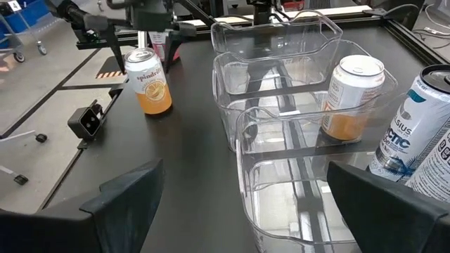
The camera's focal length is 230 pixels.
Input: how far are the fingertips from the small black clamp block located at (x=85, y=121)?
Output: approximately 42.5 centimeters
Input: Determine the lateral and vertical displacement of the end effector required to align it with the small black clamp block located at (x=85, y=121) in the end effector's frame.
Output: left by 27.7 centimeters, down by 8.6 centimeters
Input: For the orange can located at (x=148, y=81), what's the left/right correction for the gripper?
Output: left by 15.3 centimeters
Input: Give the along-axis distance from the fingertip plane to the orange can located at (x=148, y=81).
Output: approximately 32.4 centimeters
